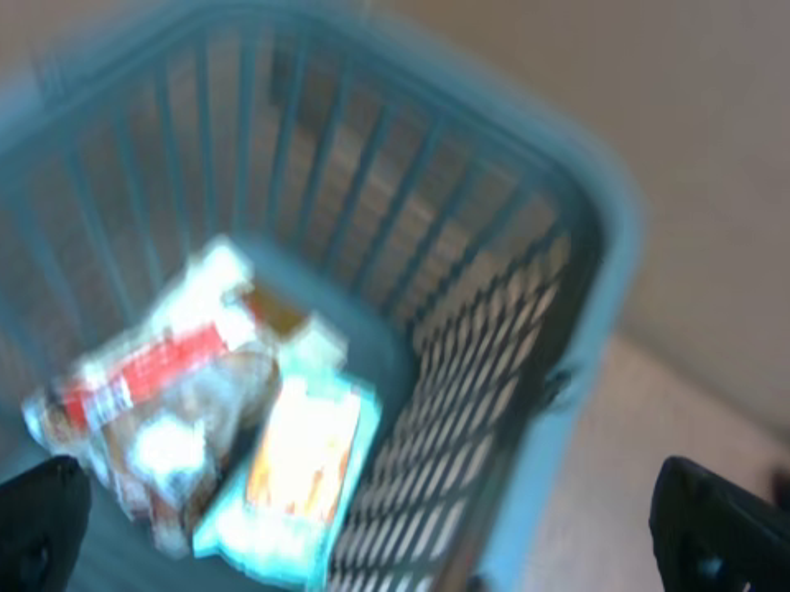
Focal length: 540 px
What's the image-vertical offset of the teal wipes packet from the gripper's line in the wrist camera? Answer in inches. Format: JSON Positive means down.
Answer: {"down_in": 7.1}
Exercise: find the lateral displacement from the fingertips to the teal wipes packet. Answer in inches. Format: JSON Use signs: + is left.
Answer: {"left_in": 2.1}
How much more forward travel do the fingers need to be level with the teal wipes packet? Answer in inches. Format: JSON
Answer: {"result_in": 5.7}
